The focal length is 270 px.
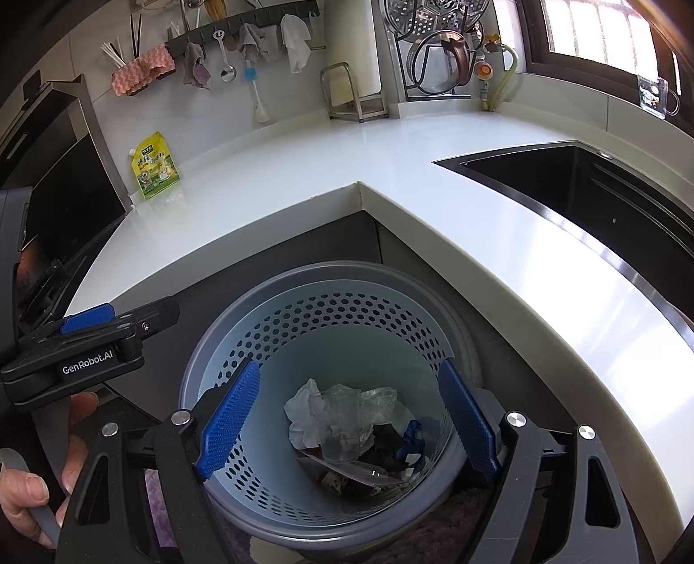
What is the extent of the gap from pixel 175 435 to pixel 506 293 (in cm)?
16.7

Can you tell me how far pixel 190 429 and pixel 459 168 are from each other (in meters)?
0.322

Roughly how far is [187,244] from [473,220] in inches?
11.18

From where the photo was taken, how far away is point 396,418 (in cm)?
38.7

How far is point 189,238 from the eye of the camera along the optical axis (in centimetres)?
27.8

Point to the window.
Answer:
(603,27)

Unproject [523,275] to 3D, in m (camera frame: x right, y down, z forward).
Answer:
(0.106, -0.005, 0.138)

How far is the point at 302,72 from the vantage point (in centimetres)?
62.0

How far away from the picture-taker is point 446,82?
517 millimetres

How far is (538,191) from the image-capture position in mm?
359

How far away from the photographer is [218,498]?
5.38 inches

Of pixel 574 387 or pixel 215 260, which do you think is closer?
pixel 574 387

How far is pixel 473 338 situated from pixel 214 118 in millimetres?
818

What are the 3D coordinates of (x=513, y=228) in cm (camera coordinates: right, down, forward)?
(12.4, -4.2, 17.3)

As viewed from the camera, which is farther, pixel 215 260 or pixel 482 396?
pixel 215 260

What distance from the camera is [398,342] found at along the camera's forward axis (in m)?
0.318

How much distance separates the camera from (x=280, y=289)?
1.023 ft
